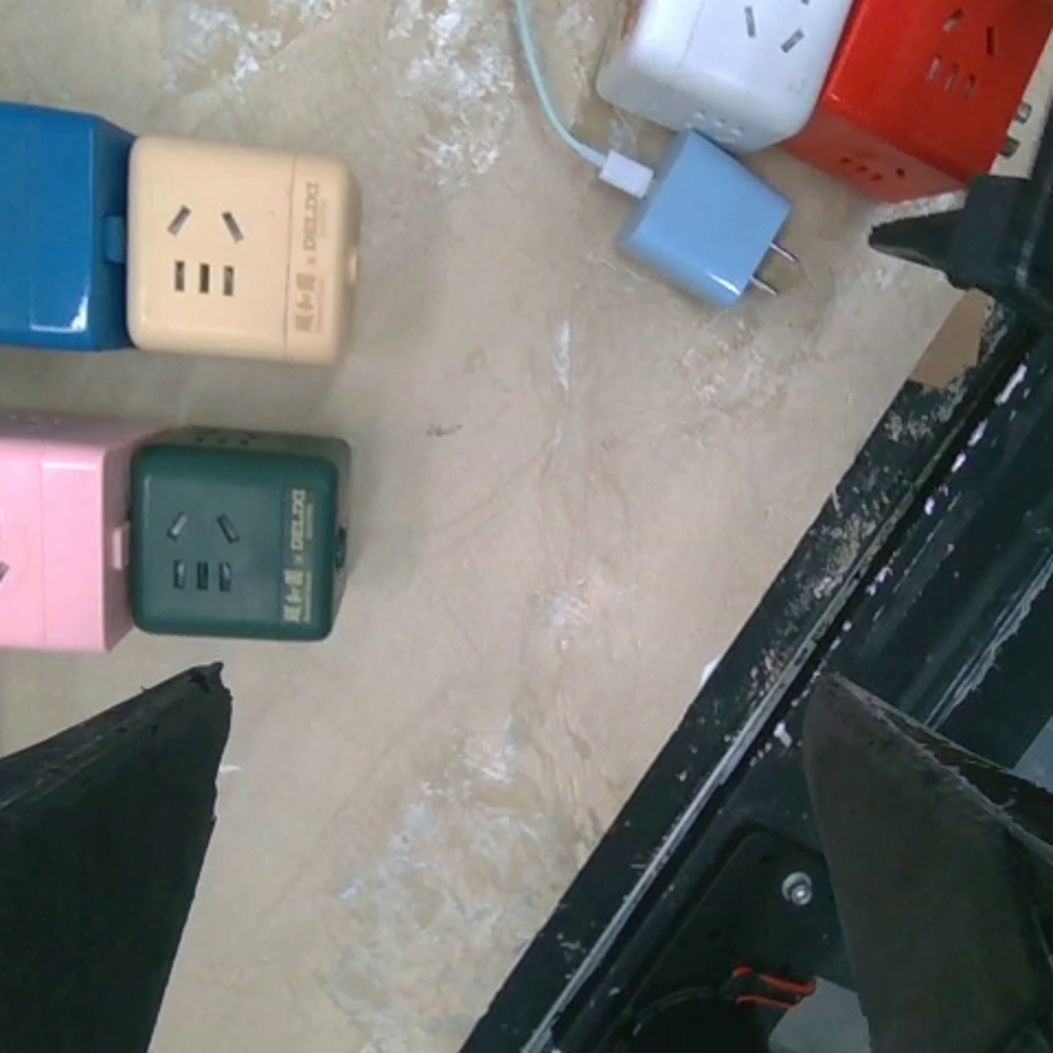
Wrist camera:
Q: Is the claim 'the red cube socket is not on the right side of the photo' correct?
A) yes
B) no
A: B)
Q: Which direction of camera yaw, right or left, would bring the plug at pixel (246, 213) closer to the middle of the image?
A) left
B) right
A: A)
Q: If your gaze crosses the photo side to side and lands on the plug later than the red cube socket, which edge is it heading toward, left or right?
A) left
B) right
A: A)
